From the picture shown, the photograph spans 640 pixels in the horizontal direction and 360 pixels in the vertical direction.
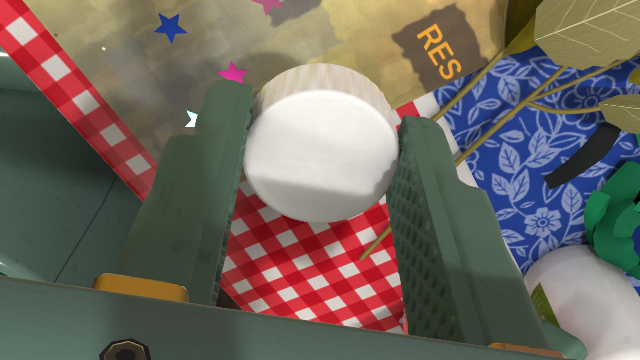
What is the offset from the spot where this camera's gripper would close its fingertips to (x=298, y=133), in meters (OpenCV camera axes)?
(-0.005, 0.001, -0.014)

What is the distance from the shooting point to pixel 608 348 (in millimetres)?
254

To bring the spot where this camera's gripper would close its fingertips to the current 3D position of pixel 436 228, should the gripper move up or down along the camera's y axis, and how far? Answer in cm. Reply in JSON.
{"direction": "down", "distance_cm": 2.1}

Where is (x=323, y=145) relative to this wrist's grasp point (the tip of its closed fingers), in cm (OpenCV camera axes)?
(0.0, 0.4, -1.2)

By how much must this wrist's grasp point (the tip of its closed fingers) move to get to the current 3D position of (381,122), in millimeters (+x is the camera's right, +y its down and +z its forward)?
(14, -1, -16)

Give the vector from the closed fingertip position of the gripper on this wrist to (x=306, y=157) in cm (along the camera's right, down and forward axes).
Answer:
(-0.3, 0.6, -1.1)

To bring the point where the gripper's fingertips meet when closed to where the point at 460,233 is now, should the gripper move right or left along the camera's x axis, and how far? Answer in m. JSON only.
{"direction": "right", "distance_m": 0.025}

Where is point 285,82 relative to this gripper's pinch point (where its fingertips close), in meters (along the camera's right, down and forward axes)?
(-0.008, -0.011, -0.013)

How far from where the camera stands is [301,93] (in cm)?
13.3

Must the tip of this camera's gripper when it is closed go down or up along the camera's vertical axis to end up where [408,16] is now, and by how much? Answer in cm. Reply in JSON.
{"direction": "up", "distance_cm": 5.3}

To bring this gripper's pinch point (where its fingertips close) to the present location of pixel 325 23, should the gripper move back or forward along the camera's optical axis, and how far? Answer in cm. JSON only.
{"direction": "forward", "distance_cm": 8.7}

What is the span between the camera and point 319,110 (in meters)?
0.135

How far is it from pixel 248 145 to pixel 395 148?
34mm

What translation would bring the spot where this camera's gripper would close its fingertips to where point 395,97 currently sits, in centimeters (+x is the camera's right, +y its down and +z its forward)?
(3.2, -2.4, 10.6)

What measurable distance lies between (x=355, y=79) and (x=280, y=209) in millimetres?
37

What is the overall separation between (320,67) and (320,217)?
37 mm

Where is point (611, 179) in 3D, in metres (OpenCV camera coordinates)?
(0.138, 0.000, 0.284)

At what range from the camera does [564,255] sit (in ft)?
0.990

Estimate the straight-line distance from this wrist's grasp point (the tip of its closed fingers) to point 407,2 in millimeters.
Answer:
107

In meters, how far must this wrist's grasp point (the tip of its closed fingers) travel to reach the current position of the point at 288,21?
0.101
